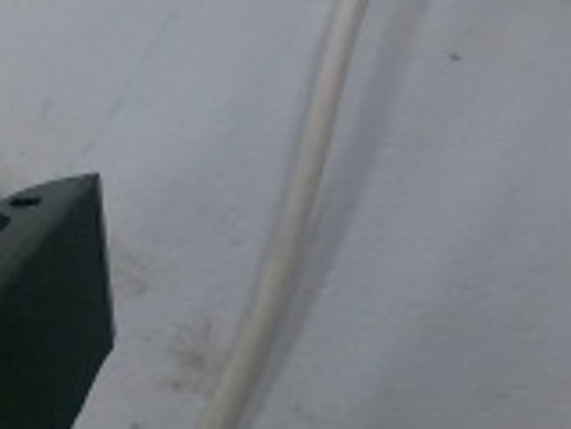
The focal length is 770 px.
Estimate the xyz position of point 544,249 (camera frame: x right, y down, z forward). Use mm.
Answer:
(63, 9, 184)

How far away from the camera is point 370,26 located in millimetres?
206

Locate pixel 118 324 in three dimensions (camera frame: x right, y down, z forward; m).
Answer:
(-0.042, 0.028, 0.198)

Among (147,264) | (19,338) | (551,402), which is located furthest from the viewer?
(147,264)

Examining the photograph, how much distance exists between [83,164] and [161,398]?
0.067 m

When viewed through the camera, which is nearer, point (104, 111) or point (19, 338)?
point (19, 338)

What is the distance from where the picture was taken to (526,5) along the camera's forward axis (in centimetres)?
20.0

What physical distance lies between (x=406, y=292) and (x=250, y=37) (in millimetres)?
82

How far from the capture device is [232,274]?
0.196 metres

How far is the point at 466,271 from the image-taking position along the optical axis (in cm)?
18.6

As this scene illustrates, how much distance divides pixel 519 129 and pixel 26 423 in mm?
146

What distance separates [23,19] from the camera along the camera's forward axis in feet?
0.742

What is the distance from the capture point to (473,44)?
0.200 metres

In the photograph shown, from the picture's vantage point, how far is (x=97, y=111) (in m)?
0.214

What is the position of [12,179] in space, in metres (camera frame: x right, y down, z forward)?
(-0.075, -0.010, 0.214)

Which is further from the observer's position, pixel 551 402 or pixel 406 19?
pixel 406 19

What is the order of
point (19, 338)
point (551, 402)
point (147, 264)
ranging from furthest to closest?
point (147, 264) → point (551, 402) → point (19, 338)

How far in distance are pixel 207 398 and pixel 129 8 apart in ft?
0.365

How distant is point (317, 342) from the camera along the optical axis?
188mm

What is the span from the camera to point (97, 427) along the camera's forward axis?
0.633 feet

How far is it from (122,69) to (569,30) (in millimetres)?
121

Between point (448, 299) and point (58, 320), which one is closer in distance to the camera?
point (58, 320)

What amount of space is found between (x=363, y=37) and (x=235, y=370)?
9.3 cm
